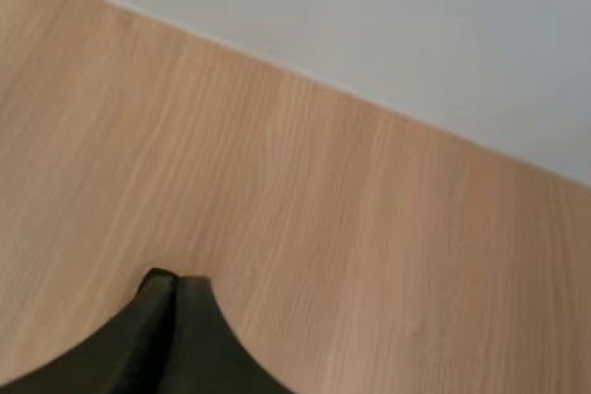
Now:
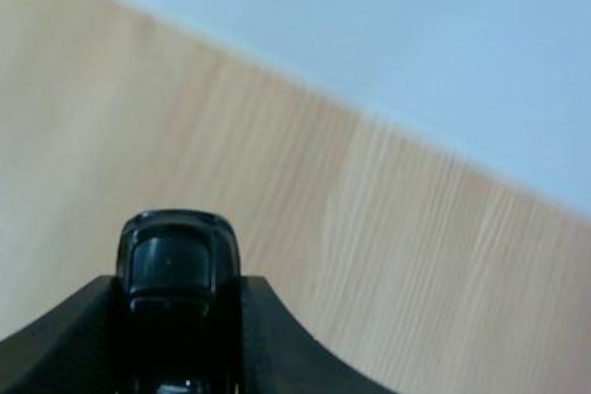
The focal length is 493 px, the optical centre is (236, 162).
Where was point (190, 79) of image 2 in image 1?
[164, 49]
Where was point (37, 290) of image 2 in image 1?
[69, 193]
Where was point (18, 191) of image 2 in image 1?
[48, 128]
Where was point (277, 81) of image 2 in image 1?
[225, 49]
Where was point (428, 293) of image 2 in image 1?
[342, 182]
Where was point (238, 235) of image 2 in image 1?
[208, 150]
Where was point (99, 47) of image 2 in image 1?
[96, 30]
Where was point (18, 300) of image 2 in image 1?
[56, 201]
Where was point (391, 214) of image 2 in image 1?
[312, 133]
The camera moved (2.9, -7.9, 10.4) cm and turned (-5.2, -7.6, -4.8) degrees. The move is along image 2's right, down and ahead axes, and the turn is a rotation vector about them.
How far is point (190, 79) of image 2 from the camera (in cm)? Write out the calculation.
Match in image 1: (164, 49)
Lens distortion: small
Corrected for the turn = (164, 49) rotated by (5.2, 7.6, 4.8) degrees = (241, -1)
Disparity in y = -1 - 79 = -80 px
Pixels from centre = -1 - 162 = -163 px
Depth = (focal length * move down - pixels from centre * move ahead) / disparity = (493 * (-7.9) - (-163) * 10.4) / (-80) = (-3894.7 - (-1695.2)) / (-80) = -2199.5 / (-80) = 27.5 cm
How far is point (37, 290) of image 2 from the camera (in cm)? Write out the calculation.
Match in image 1: (69, 193)
Lens distortion: small
Corrected for the turn = (69, 193) rotated by (5.2, 7.6, 4.8) degrees = (139, 137)
Disparity in y = 137 - 290 = -153 px
Pixels from centre = 137 - 162 = -25 px
Depth = (focal length * move down - pixels from centre * move ahead) / disparity = (493 * (-7.9) - (-25) * 10.4) / (-153) = (-3894.7 - (-260)) / (-153) = -3634.7 / (-153) = 23.8 cm
